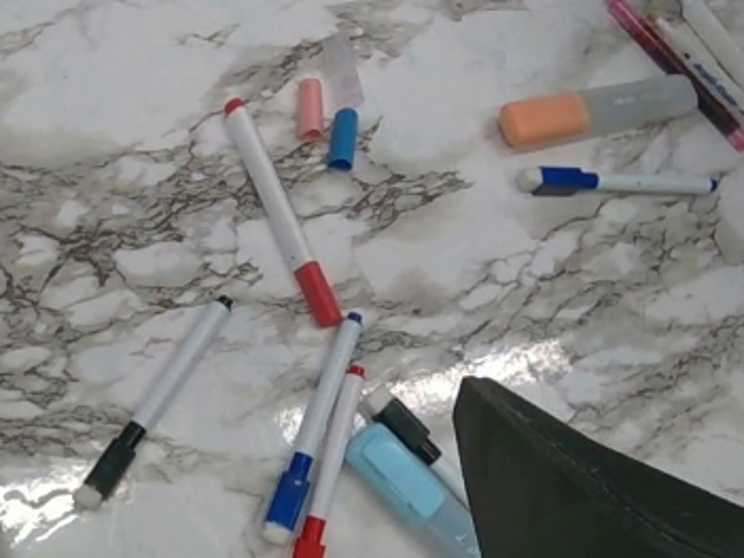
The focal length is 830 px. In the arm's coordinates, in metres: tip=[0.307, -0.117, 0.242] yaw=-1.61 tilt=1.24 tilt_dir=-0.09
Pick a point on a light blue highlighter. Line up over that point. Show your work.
Light blue highlighter: at (418, 499)
Going straight down, the gripper lands at: (169, 516)
Gap right in the image ~ 0.106 m
Gap up in the image ~ 0.007 m
Image right, in the arm's axes = (cos(yaw), sin(yaw)) = (cos(-1.61), sin(-1.61)) = (-0.039, -0.999)
Image up, in the arm's axes = (-sin(yaw), cos(yaw)) = (0.999, -0.039)
Move = gap right * image right + gap up * image up = 0.106 * (-0.039, -0.999) + 0.007 * (0.999, -0.039) = (0.003, -0.106) m
Goal = tip + move = (0.307, -0.117) + (0.003, -0.106) = (0.310, -0.223) m
Distance to move = sqrt(0.003**2 + (-0.106)**2) = 0.106 m
Lined up already (within 0.02 m)? 0.106 >= 0.02, so no
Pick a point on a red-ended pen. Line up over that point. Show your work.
Red-ended pen: at (274, 198)
Going straight down, the gripper lands at: (169, 516)
Gap right in the image ~ 0.044 m
Gap up in the image ~ 0.149 m
Image right, in the arm's axes = (cos(yaw), sin(yaw)) = (cos(-1.61), sin(-1.61)) = (-0.039, -0.999)
Image up, in the arm's axes = (-sin(yaw), cos(yaw)) = (0.999, -0.039)
Move = gap right * image right + gap up * image up = 0.044 * (-0.039, -0.999) + 0.149 * (0.999, -0.039) = (0.147, -0.050) m
Goal = tip + move = (0.307, -0.117) + (0.147, -0.050) = (0.454, -0.167) m
Distance to move = sqrt(0.147**2 + (-0.050)**2) = 0.155 m
Lined up already (within 0.02 m)? 0.155 >= 0.02, so no
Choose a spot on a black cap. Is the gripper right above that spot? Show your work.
Black cap: at (113, 463)
Going straight down, the gripper lands at: (169, 516)
Gap right in the image ~ -0.025 m
Gap up in the image ~ 0.021 m
Image right, in the arm's axes = (cos(yaw), sin(yaw)) = (cos(-1.61), sin(-1.61)) = (-0.039, -0.999)
Image up, in the arm's axes = (-sin(yaw), cos(yaw)) = (0.999, -0.039)
Move = gap right * image right + gap up * image up = -0.025 * (-0.039, -0.999) + 0.021 * (0.999, -0.039) = (0.022, 0.024) m
Goal = tip + move = (0.307, -0.117) + (0.022, 0.024) = (0.329, -0.093) m
Distance to move = sqrt(0.022**2 + 0.024**2) = 0.033 m
Lined up (within 0.02 m)? 0.033 >= 0.02, so no
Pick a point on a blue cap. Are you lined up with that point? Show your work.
Blue cap: at (289, 499)
Going straight down, the gripper lands at: (169, 516)
Gap right in the image ~ 0.050 m
Gap up in the image ~ 0.007 m
Image right, in the arm's axes = (cos(yaw), sin(yaw)) = (cos(-1.61), sin(-1.61)) = (-0.039, -0.999)
Image up, in the arm's axes = (-sin(yaw), cos(yaw)) = (0.999, -0.039)
Move = gap right * image right + gap up * image up = 0.050 * (-0.039, -0.999) + 0.007 * (0.999, -0.039) = (0.005, -0.050) m
Goal = tip + move = (0.307, -0.117) + (0.005, -0.050) = (0.312, -0.167) m
Distance to move = sqrt(0.005**2 + (-0.050)**2) = 0.050 m
Lined up (within 0.02 m)? 0.050 >= 0.02, so no
